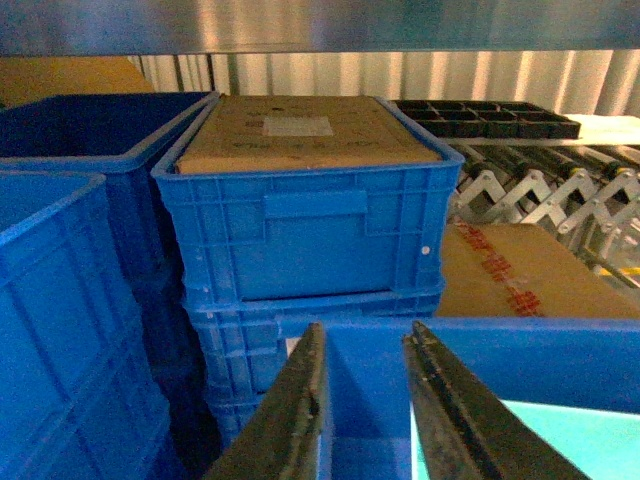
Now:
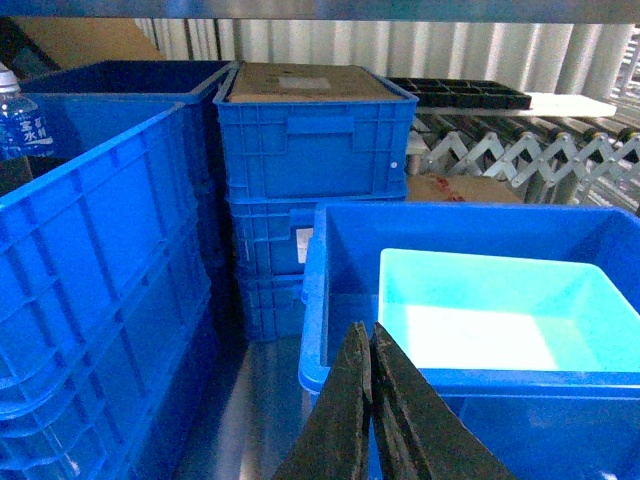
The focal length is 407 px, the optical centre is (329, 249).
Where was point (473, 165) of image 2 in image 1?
[511, 209]
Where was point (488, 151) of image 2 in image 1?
[530, 192]
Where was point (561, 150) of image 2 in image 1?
[622, 189]
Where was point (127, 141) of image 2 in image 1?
out of view
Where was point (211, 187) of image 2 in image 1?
[168, 278]
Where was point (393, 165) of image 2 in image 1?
[424, 250]
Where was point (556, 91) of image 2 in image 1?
[598, 109]
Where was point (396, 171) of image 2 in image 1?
[429, 258]
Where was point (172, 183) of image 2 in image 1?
[84, 306]
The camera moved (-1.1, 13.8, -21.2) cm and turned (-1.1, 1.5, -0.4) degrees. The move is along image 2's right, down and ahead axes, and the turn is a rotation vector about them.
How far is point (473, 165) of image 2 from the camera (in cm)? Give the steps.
Match in image 1: (511, 209)
Lens distortion: small
With the camera's turn undone = (511, 209) rotated by (1.1, -1.5, 0.4) degrees = (499, 203)
Shift in y = 203 − 165 = 38 px
Pixels from centre = 203 − 249 = -46 px
Depth = (focal length × move down − pixels from centre × move ahead) ÷ shift = (407 × 13.8 − (-46) × (-21.2)) ÷ 38 = (5616.6 − 975.2) ÷ 38 = 4641.4 ÷ 38 = 122.1 cm
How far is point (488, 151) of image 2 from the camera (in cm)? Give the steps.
Match in image 1: (530, 192)
Lens distortion: small
With the camera's turn undone = (530, 192) rotated by (1.1, -1.5, 0.4) degrees = (518, 186)
Shift in y = 186 − 151 = 35 px
Pixels from centre = 186 − 249 = -63 px
Depth = (focal length × move down − pixels from centre × move ahead) ÷ shift = (407 × 13.8 − (-63) × (-21.2)) ÷ 35 = (5616.6 − 1335.6) ÷ 35 = 4281 ÷ 35 = 122.3 cm
